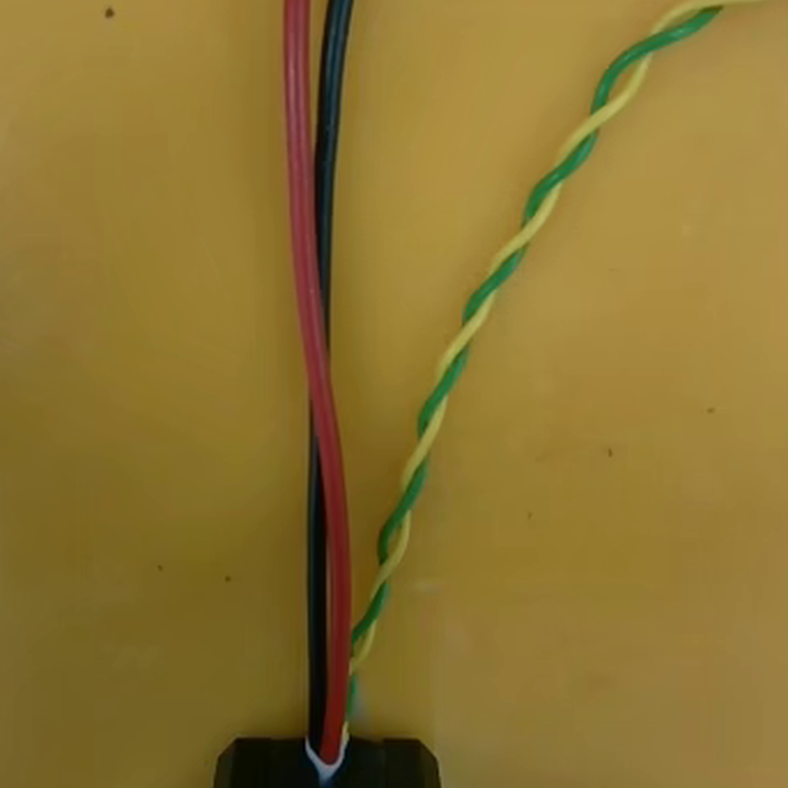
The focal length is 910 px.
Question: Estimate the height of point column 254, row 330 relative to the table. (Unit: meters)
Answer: around 0.000 m

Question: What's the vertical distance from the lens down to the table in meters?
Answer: around 0.074 m

